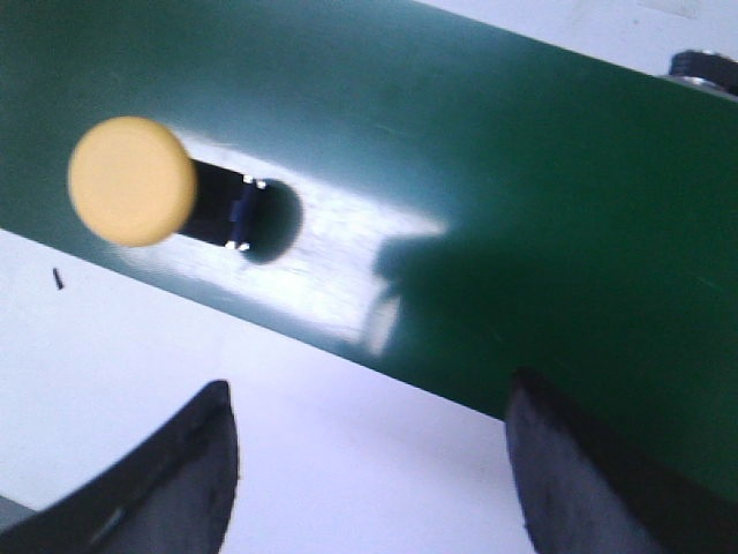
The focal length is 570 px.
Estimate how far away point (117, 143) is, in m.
0.158
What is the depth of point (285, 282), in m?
0.236
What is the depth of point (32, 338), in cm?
32.6
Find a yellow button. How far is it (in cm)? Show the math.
Pixel: (132, 172)
Opposite edges: (132, 117), (132, 245)
Span in pixels = 245 - 117 = 128 px
True span ≈ 3.6 cm
Distance from the camera = focal length × true span / span in pixels = 570 × 3.6 / 128 = 16.0 cm
